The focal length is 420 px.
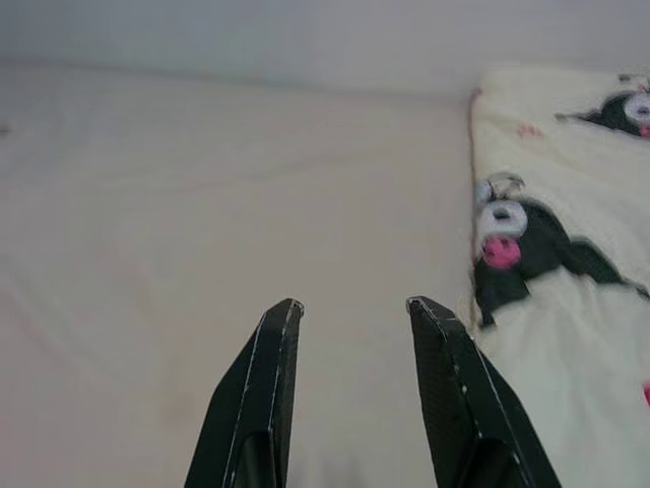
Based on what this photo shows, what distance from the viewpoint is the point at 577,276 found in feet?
1.40

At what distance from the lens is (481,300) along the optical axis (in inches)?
17.28

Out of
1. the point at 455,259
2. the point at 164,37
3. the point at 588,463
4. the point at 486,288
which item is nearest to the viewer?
the point at 588,463

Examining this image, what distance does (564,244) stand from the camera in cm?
45.8

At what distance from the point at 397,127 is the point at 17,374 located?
0.69 m

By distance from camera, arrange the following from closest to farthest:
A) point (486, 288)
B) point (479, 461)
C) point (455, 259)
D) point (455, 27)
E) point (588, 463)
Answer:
point (479, 461)
point (588, 463)
point (486, 288)
point (455, 259)
point (455, 27)

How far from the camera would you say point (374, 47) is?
33.71 inches

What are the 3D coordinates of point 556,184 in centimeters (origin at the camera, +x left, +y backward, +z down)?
(-30.0, -54.3, -7.7)

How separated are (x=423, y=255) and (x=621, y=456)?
0.28 m

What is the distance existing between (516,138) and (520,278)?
314mm

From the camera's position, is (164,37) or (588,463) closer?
(588,463)

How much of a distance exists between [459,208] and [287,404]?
22.07 inches

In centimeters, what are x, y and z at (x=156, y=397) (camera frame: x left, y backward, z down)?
(16.0, -39.2, 14.5)

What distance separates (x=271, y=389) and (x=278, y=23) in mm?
932

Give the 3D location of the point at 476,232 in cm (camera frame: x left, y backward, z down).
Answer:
(-18.9, -52.5, -1.4)

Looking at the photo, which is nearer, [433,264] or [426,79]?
[433,264]

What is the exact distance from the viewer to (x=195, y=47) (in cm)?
93.8

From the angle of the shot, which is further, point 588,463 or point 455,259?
point 455,259

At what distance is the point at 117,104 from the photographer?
890 millimetres

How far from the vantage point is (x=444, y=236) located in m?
0.55

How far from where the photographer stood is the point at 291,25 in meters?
0.86

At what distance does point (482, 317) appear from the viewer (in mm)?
416

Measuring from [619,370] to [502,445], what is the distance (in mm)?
367
